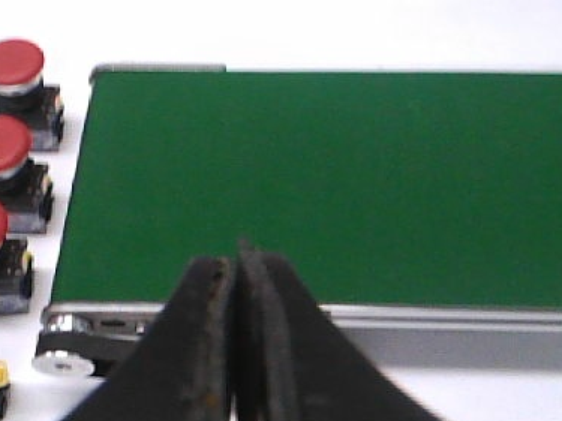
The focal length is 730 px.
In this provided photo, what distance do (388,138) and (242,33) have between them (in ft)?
0.607

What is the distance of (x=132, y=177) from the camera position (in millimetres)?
375

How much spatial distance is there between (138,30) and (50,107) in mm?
121

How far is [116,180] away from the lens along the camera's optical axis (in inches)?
14.69

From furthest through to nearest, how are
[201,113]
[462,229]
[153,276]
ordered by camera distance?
[201,113], [462,229], [153,276]

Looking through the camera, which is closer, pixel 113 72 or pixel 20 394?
pixel 20 394

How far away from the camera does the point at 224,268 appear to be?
114 mm

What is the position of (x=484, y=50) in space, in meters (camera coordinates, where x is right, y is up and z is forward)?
(0.146, 0.115, 0.531)

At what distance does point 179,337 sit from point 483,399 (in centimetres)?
33.0

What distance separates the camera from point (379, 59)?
522mm

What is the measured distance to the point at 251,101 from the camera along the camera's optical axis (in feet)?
1.332

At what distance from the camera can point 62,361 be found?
0.327 metres

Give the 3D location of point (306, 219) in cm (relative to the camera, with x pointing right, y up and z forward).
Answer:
(1.2, -0.4, 36.6)

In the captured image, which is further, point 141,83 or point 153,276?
point 141,83

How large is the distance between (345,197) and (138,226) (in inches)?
4.11

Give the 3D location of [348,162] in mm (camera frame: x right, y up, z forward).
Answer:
(35, 25, 386)

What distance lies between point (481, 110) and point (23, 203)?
0.259 meters

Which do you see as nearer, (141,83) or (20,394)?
(20,394)

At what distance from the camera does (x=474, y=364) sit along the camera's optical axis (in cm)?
39.9

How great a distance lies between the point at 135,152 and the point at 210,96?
0.055 m

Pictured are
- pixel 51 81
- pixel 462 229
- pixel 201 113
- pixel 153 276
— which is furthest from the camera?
pixel 51 81

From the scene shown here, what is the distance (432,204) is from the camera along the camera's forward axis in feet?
1.226

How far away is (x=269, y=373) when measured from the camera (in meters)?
0.088
